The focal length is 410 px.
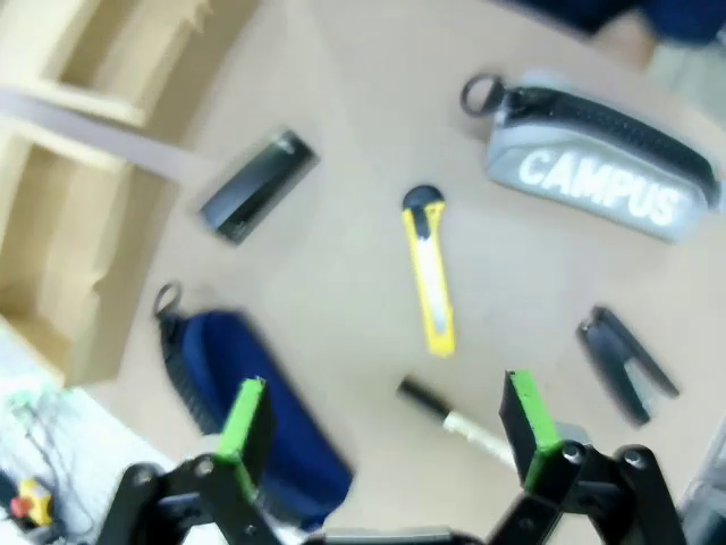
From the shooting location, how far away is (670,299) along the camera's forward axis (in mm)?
318

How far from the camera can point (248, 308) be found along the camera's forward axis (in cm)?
38.3

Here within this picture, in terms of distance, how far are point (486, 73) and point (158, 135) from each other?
1.048 ft

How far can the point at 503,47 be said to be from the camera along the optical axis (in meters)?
0.348

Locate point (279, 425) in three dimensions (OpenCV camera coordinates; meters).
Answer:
(-0.071, 0.122, 0.336)

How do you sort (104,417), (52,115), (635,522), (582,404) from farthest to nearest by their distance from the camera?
1. (104,417)
2. (52,115)
3. (582,404)
4. (635,522)

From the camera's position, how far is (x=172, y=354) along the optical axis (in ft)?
1.009

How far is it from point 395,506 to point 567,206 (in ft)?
1.065

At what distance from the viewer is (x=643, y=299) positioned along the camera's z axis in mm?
323

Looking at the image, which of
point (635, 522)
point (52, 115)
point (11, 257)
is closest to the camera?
point (635, 522)

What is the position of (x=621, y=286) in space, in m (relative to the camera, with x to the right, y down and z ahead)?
(0.237, 0.004, 0.327)

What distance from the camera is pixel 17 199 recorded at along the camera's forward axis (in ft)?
1.163

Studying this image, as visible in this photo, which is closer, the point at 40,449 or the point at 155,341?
the point at 155,341

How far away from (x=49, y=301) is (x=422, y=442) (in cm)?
48.5

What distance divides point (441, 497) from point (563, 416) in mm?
137

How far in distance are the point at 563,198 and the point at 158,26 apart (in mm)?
507

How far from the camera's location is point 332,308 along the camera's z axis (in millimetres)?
369

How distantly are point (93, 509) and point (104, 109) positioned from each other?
71.8cm

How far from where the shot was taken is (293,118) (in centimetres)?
37.8

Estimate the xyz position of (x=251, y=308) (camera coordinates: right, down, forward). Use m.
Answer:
(-0.105, 0.024, 0.382)

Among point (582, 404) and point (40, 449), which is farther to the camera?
point (40, 449)

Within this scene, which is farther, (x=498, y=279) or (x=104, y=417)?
(x=104, y=417)

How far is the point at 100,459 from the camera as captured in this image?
23.10 inches
